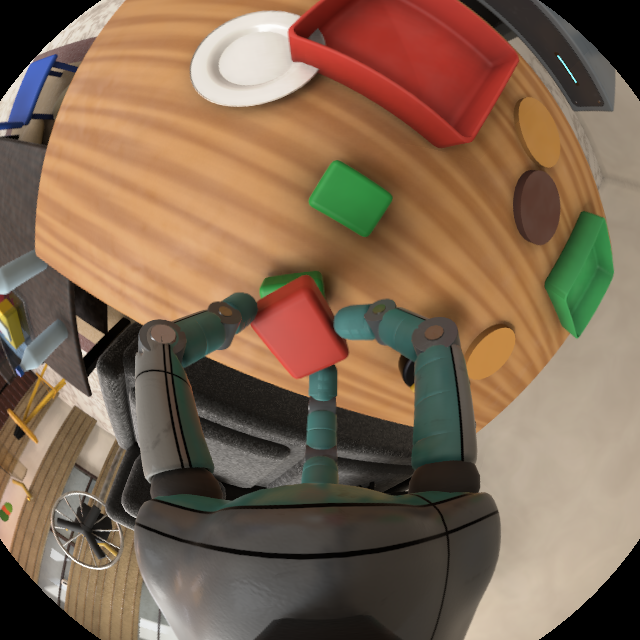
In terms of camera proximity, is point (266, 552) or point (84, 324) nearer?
point (266, 552)

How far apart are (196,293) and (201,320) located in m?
0.143

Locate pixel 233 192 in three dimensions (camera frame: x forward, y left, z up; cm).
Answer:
(16.1, 7.0, 10.3)

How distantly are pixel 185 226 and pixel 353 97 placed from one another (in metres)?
0.179

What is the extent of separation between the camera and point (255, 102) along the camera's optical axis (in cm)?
11.5

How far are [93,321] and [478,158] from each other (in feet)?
5.231

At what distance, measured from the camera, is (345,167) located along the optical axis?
0.440 feet

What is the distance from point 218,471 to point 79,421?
97.77 inches

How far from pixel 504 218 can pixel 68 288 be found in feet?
3.460

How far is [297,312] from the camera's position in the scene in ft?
0.386

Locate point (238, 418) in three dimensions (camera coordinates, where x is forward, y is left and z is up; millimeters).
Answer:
(866, 336, -406)

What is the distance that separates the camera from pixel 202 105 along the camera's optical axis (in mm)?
116

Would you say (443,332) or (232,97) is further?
(232,97)

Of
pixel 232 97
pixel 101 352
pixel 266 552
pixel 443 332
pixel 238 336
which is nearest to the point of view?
pixel 266 552

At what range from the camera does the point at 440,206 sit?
0.172 meters

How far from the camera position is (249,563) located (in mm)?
15

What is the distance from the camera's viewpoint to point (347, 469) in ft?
3.428

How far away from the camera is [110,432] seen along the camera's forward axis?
1893mm

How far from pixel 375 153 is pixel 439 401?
0.182m

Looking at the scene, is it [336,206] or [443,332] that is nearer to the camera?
[443,332]

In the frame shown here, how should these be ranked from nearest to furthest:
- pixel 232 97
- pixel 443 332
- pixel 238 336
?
pixel 443 332
pixel 232 97
pixel 238 336

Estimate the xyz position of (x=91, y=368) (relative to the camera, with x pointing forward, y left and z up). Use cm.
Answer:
(76.1, 115.8, -24.6)

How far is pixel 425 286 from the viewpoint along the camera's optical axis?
21.3 cm
